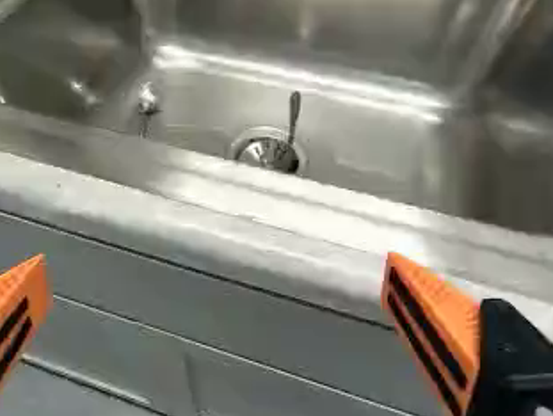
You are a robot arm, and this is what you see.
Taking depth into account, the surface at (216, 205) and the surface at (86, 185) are 8.8 cm apart.
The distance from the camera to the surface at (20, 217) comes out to 28.4 cm.
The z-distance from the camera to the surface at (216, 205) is 26.9 cm.
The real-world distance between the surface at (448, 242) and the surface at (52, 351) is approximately 80.8 cm.
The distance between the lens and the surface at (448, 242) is 27.3 cm.
